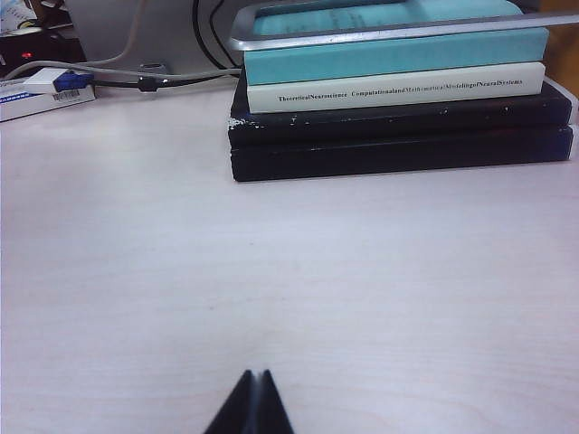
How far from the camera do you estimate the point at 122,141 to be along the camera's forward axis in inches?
17.76

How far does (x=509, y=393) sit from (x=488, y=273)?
3.22 inches

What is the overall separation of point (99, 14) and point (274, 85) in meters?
0.330

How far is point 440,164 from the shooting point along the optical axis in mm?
359

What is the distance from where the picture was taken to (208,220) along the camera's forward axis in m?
0.328

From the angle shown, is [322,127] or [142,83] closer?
[322,127]

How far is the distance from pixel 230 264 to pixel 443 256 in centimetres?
14.6

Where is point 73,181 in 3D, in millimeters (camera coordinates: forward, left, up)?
(391, 209, 33)

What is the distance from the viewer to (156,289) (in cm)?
27.3

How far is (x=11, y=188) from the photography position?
389mm

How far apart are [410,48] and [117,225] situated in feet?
0.924

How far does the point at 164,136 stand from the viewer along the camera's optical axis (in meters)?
0.454

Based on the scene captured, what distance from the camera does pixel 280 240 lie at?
0.302m

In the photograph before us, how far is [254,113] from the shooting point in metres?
0.365

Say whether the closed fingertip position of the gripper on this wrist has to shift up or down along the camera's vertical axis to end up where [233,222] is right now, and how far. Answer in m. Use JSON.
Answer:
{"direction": "up", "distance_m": 0.031}

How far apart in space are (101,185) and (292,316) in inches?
9.43

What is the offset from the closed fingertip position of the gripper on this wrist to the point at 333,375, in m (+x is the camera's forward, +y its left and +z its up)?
(0.119, -0.029, -0.046)

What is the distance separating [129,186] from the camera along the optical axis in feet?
1.235

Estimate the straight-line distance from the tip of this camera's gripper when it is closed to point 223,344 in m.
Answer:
0.147

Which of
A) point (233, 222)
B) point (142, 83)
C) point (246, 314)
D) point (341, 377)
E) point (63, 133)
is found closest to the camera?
point (341, 377)

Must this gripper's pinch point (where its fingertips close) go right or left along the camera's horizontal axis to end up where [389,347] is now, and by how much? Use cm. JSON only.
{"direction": "right", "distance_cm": 6.1}

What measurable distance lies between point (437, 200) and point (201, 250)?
0.187m

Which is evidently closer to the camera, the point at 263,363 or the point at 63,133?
the point at 263,363

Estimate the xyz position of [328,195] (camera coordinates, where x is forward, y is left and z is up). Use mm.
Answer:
(343, -29, 17)

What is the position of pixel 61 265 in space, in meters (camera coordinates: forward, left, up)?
(0.299, 0.169, -0.036)

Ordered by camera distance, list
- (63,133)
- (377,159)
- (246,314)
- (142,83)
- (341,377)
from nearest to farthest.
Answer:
(341,377) → (246,314) → (377,159) → (63,133) → (142,83)

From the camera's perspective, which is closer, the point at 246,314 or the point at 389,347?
the point at 389,347
